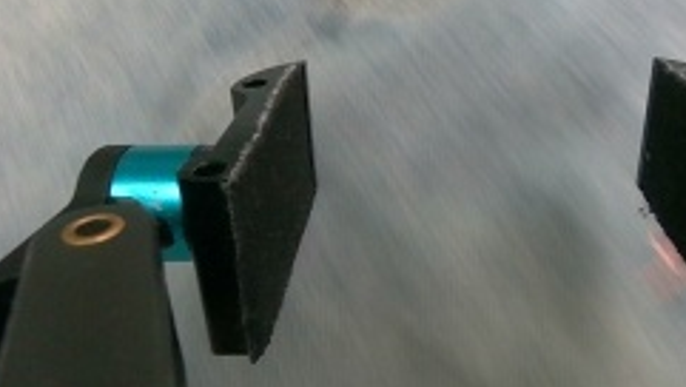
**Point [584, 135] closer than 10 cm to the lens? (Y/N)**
N

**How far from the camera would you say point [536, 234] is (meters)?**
approximately 0.133 m

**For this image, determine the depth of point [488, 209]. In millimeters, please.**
approximately 135 mm

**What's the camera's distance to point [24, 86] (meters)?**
approximately 0.160 m

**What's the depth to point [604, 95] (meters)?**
approximately 0.136 m

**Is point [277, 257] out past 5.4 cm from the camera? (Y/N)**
Y

